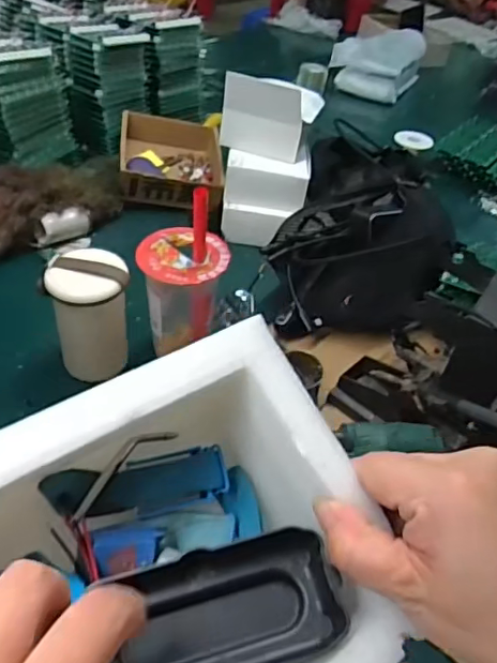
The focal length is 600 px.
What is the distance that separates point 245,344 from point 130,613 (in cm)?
12.1

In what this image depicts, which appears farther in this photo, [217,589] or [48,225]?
[48,225]

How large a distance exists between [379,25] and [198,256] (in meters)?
1.38

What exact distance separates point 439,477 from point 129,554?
0.481 ft

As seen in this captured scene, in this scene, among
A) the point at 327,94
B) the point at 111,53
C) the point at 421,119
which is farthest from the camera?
the point at 421,119

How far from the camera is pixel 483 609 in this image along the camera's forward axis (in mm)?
227

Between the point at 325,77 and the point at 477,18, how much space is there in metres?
1.04

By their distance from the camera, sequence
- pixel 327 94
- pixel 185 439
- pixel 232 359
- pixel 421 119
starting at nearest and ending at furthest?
pixel 232 359, pixel 185 439, pixel 327 94, pixel 421 119

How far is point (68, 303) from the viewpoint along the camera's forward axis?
567 mm

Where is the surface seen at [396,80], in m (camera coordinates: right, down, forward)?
(0.327, -0.552, 1.306)

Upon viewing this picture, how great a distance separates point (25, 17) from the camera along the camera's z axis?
2.964 feet

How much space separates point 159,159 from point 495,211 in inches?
21.68

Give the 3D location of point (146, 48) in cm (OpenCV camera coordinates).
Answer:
(-15.7, -43.5, 90.3)

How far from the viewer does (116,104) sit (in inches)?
35.54

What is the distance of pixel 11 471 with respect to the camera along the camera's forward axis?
227 mm

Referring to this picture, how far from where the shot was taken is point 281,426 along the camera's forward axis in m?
0.27

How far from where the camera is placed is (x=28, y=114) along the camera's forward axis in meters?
0.77

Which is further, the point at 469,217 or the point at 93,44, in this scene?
the point at 469,217

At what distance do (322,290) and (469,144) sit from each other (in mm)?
558

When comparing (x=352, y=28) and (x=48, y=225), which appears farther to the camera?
(x=352, y=28)

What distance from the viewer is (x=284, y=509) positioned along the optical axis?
0.973ft

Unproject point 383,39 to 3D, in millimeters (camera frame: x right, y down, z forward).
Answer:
(303, -653, 1322)

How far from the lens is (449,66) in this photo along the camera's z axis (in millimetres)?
1804
